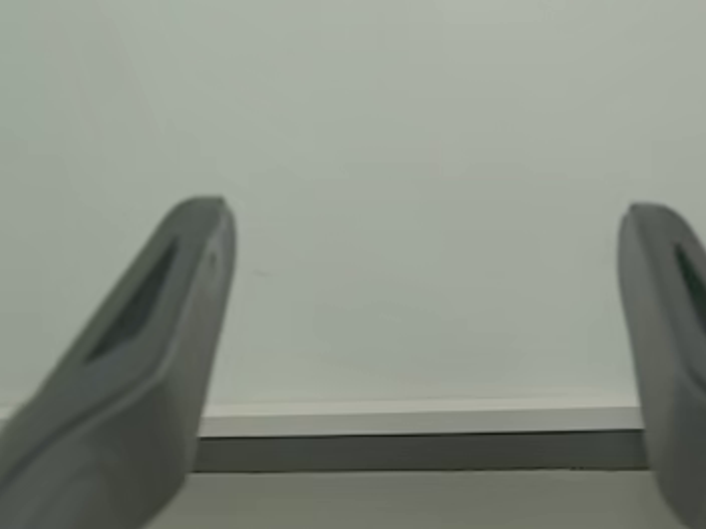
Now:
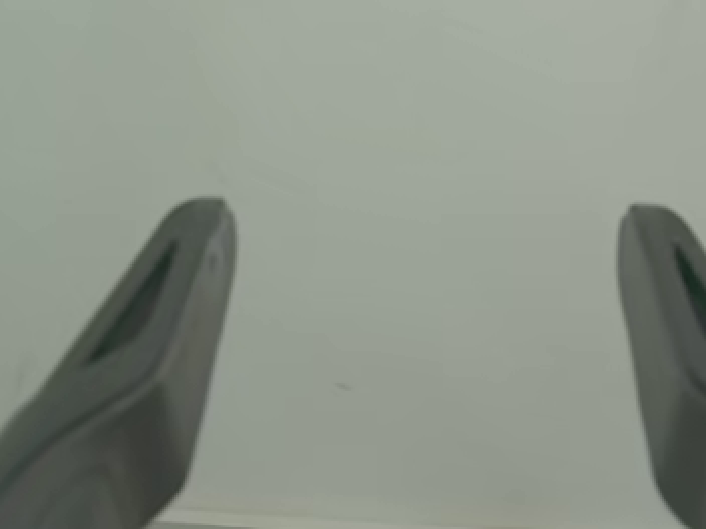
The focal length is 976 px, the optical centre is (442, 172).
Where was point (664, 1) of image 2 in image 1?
out of view
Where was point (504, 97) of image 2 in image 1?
out of view
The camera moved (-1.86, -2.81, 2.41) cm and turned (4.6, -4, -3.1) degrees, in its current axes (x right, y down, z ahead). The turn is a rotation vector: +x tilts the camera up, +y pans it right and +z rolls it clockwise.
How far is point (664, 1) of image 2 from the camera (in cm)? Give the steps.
Match in image 1: out of view, so can't triangulate
Depth by eye ≈ 59.9 cm
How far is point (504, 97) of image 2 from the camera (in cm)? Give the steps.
Match in image 1: out of view, so can't triangulate
Depth by eye ≈ 63.9 cm
